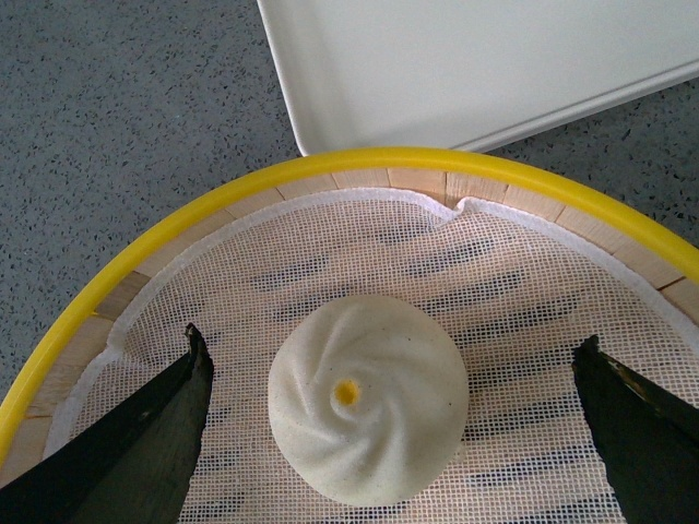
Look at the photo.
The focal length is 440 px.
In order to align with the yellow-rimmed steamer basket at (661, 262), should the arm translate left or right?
right

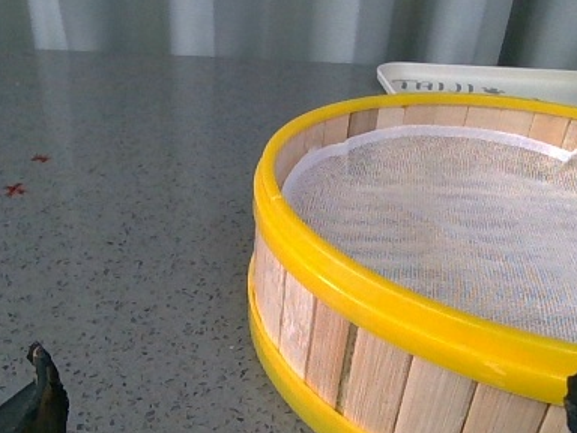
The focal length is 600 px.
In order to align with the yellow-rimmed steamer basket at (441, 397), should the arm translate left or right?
right

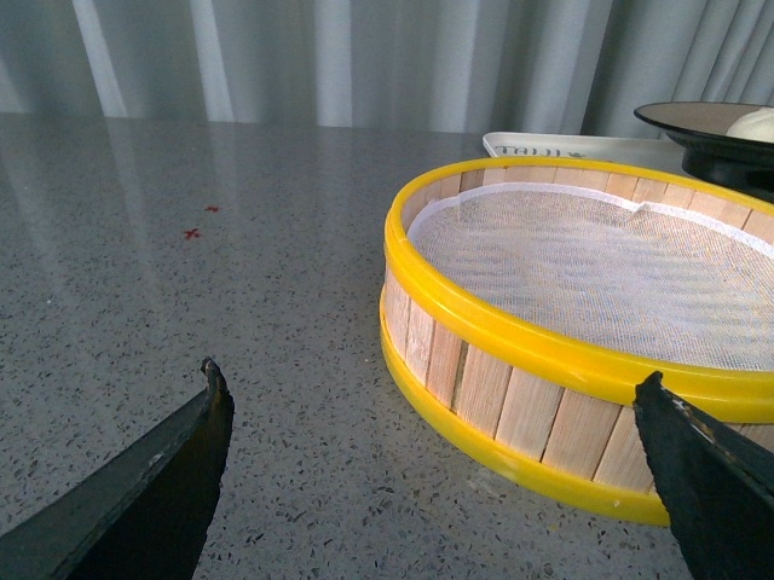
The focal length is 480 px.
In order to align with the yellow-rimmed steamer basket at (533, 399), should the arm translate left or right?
right

